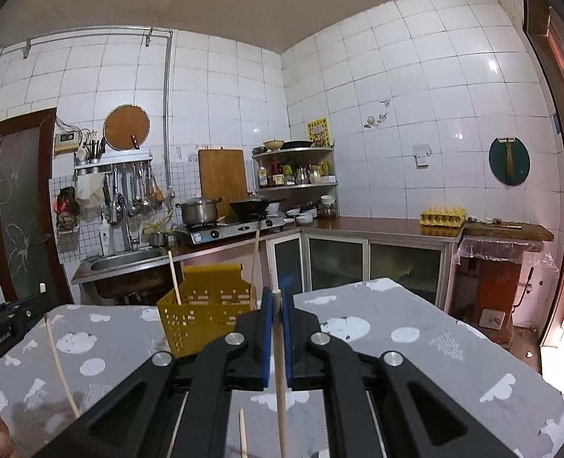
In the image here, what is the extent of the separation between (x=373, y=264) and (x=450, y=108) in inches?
49.78

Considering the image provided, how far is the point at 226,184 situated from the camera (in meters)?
1.931

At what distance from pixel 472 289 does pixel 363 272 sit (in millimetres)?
880

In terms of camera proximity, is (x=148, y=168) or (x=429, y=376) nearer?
(x=429, y=376)

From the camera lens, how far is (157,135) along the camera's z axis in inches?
59.70

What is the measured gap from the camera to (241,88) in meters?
1.992

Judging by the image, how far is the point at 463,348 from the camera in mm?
275

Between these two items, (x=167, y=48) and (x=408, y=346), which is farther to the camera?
(x=167, y=48)

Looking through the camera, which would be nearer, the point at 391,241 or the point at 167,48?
the point at 391,241

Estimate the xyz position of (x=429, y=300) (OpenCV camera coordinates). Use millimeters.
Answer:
(842, 404, 1109)

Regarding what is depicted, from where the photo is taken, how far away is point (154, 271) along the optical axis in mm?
1139

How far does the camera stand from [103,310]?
507mm

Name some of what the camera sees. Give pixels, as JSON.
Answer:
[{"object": "loose chopstick", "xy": [243, 443]}]

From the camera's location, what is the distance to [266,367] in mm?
69

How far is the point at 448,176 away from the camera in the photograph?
1.351 metres

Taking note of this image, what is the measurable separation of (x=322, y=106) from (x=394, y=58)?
2.879 feet

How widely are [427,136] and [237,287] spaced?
5.644ft

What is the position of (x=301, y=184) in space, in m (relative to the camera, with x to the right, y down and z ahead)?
(0.173, -0.389, 2.034)
